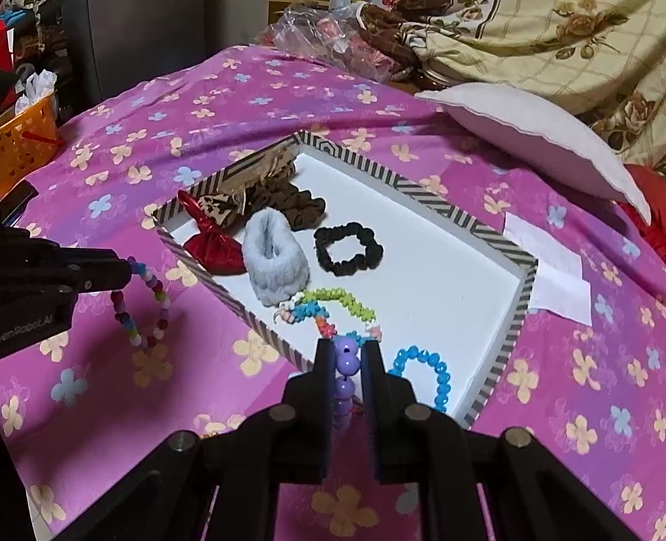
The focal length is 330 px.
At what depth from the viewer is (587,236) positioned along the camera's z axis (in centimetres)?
37.8

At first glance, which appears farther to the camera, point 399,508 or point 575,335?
point 575,335

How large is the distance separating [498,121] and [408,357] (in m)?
0.367

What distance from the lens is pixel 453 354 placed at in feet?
0.850

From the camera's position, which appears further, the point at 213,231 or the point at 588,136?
the point at 588,136

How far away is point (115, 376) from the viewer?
21.7 cm

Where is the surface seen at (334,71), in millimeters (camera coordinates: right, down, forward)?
(0, -492, 696)

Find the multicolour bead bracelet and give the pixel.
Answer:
(142, 306)

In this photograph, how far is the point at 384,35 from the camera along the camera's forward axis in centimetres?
72.0

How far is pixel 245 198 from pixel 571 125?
49.8cm

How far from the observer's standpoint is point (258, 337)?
0.842 feet

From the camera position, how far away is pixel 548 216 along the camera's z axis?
401mm

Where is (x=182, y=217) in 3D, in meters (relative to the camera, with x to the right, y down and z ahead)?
(-0.161, -0.056, 0.319)

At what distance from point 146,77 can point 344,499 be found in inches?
60.38

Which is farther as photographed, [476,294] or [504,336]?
[476,294]

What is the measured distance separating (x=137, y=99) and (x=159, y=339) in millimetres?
611

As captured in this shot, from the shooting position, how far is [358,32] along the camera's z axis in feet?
2.460

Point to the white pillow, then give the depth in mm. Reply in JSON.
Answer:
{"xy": [532, 135], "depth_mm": 377}

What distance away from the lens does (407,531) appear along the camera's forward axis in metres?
0.167
